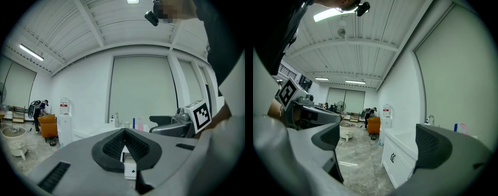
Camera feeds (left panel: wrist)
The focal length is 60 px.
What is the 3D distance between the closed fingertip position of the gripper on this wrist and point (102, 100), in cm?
103.8

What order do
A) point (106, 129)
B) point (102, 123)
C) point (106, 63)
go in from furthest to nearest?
point (106, 63) → point (102, 123) → point (106, 129)

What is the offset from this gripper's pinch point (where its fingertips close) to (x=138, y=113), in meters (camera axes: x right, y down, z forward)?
(0.296, 0.233, 0.967)

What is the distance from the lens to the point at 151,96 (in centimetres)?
109.7

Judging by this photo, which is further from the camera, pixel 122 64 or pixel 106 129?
pixel 122 64

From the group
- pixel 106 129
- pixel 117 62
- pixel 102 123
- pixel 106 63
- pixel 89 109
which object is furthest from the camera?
pixel 117 62

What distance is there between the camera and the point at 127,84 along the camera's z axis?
1231mm

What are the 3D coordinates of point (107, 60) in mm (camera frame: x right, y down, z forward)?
(-381, -953, 1268)

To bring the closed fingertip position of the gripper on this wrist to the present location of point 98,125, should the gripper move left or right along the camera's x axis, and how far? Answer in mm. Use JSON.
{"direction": "left", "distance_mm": 445}

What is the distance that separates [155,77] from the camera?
3.793ft

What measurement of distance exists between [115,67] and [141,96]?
0.980 m

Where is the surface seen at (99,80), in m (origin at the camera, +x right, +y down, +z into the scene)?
(-0.515, -0.378, 1.177)

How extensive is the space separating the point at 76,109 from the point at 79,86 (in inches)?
23.16

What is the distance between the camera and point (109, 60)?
1.254 metres

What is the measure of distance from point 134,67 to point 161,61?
79.3 cm

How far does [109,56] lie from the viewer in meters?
1.286

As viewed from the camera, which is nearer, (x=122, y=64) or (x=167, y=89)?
(x=167, y=89)

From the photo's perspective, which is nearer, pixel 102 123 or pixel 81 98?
pixel 102 123

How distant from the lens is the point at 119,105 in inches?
46.06

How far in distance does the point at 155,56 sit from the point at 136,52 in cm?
52.0

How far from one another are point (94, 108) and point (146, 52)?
1827 mm

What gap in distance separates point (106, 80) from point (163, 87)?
122.9 cm

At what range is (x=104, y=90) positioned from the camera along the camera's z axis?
110.7 cm

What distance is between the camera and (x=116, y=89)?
4.097 feet

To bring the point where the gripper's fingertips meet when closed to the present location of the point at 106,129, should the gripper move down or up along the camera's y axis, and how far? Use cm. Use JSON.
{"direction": "down", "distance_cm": 43.9}

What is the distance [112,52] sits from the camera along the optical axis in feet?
4.283

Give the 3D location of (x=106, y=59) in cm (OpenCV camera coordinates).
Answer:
(-42.9, -99.4, 128.5)
